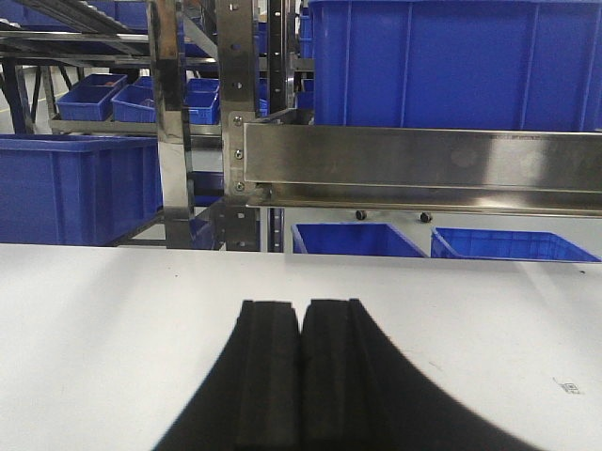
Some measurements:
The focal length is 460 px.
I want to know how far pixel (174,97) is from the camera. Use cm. 62.7
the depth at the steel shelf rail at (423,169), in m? 0.539
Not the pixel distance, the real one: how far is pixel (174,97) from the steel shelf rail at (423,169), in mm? 340
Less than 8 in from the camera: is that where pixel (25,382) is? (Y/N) N
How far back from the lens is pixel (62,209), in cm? 68.5
